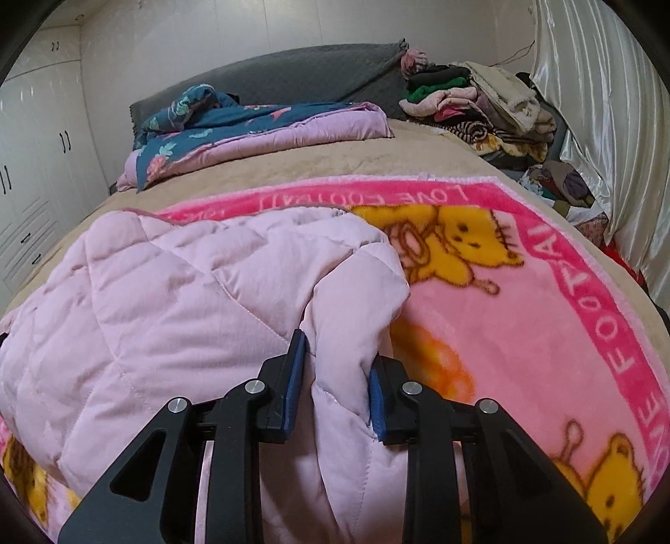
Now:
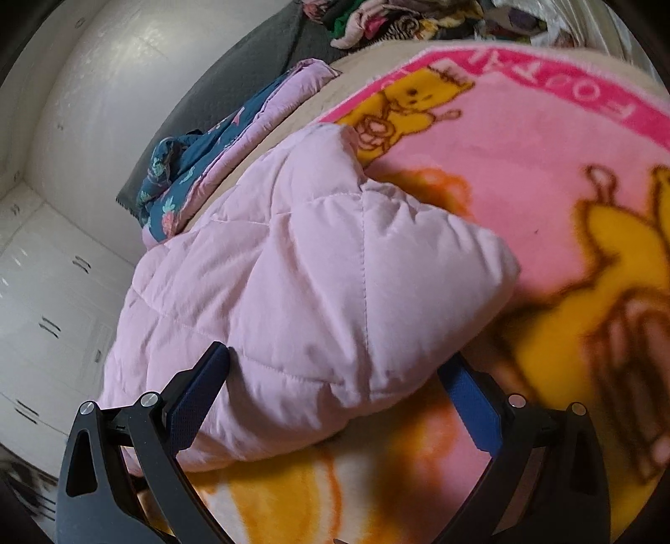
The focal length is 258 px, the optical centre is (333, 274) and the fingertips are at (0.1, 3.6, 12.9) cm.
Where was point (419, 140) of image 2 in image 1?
[448, 297]
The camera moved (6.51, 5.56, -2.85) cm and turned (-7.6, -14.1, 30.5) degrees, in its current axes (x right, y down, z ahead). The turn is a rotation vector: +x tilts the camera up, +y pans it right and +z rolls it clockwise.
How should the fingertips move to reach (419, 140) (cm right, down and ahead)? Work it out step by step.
Match in image 1: (448, 297)
Lens distortion: large, but it has little effect on this depth
Corrected for the turn = (448, 297) rotated by (7.6, 14.1, -30.5) degrees = (520, 174)
Shift in x = 520 − 419 = 101 px
Pixels from centre = 520 − 333 = 187 px
Depth = (focal length × move right − pixels from centre × move ahead) ÷ shift = (258 × 6.51 − 187 × (-2.85)) ÷ 101 = (1679.58 − (-532.95)) ÷ 101 = 2212.53 ÷ 101 = 21.9 cm
Right of the camera ≈ 8.5 cm
Down from the camera ≈ -13.2 cm
Offset = (right, down, depth) − fingertips = (8.5, -13.2, 21.9) − (0.1, 3.6, 12.9) = (8.4, -16.8, 9.0) cm
Would closing now pinch that exact spot? no
